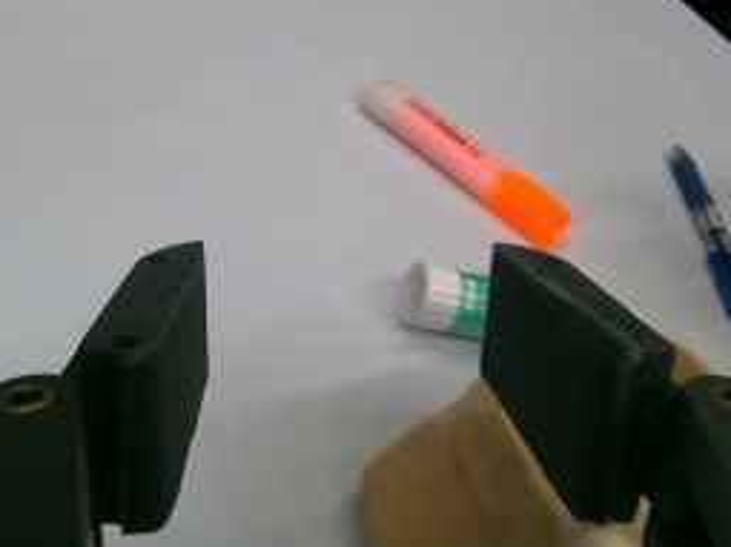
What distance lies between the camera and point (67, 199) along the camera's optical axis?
0.725 feet

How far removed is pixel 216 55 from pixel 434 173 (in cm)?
12.3

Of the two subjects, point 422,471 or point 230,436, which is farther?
point 230,436

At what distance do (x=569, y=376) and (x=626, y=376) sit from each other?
0.010 meters

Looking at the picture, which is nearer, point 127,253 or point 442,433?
point 442,433

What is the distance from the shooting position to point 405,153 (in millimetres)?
314

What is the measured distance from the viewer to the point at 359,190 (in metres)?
0.284

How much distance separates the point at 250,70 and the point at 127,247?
0.435ft

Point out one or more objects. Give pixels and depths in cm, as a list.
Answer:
- green-and-white glue stick (442, 296): 23.1 cm

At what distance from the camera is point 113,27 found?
0.952 feet

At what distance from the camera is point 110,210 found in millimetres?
226

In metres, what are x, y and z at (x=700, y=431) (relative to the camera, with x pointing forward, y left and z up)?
(0.071, -0.036, -0.017)

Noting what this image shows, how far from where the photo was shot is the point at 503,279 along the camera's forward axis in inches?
4.14

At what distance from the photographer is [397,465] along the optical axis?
0.170 metres

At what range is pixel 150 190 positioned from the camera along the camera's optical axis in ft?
0.783

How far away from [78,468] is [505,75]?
388 mm

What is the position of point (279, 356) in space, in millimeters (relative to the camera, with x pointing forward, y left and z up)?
(216, 30, -29)

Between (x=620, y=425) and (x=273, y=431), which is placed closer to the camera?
(x=620, y=425)
